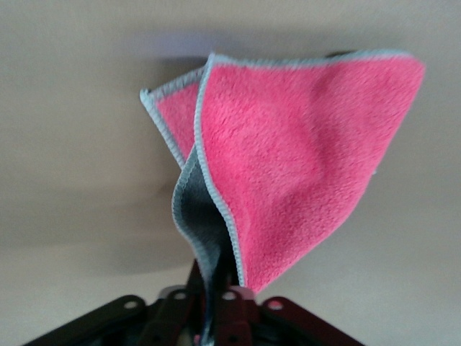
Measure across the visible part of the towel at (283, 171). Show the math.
Physical span ≈ 12.2 cm
Endpoints: (281, 60), (286, 269)
Apparent span = sqrt((286 - 281)^2 + (269 - 60)^2) = 209 px
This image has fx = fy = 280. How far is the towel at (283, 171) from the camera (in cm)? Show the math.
Depth = focal length * physical span / apparent span = 280 * 12.2 / 209 = 16.3 cm
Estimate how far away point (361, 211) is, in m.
0.23
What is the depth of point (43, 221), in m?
0.18
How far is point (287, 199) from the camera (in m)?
0.17
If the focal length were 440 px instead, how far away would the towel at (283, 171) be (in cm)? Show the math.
Depth = focal length * physical span / apparent span = 440 * 12.2 / 209 = 25.7 cm
